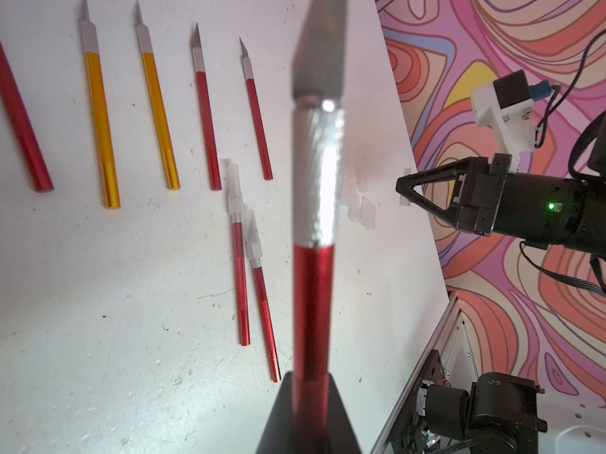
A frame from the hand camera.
**How far from the camera would you say pixel x=274, y=417 is, in cm? Digits only.**
7.3

**Give the depth of pixel x=575, y=229 relative to the camera. (Unit: cm) Digits only.**
24.3

**How much distance separates the camera from pixel x=465, y=337, in cm? Digits only.**
64.9

